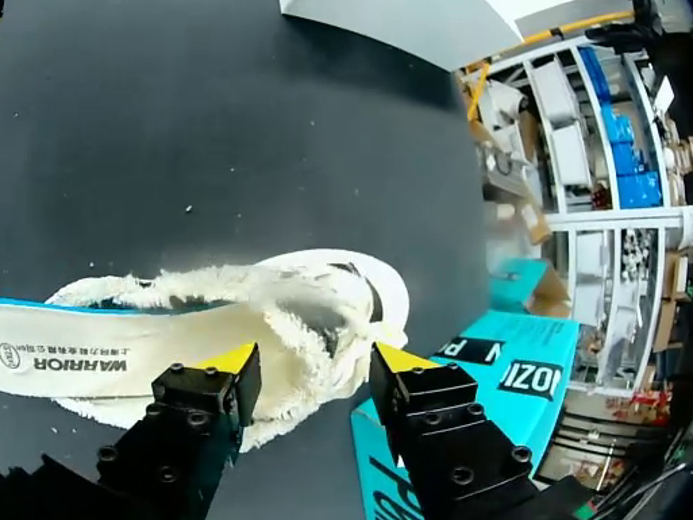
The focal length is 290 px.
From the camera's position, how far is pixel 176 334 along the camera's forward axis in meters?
0.121

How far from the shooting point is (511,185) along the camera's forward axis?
1393 mm

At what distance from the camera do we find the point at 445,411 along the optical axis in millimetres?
72

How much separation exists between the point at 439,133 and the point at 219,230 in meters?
0.294

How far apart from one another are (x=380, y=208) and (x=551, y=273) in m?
1.565

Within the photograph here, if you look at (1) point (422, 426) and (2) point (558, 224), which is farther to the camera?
(2) point (558, 224)

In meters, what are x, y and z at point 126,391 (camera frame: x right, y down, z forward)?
(-0.107, 0.069, 0.101)

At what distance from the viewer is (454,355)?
309 mm

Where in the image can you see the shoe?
(222, 315)

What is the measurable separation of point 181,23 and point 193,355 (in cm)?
24.7

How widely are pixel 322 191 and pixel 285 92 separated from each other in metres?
0.090

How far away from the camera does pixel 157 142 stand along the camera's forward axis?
0.148 meters

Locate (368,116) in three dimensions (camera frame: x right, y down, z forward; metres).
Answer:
(0.024, -0.140, 0.256)

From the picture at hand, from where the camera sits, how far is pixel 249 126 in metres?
0.187

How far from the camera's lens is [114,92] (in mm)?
122

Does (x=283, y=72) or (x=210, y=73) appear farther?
(x=283, y=72)

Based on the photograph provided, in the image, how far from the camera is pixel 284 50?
19.9 centimetres

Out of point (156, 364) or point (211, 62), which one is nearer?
point (156, 364)
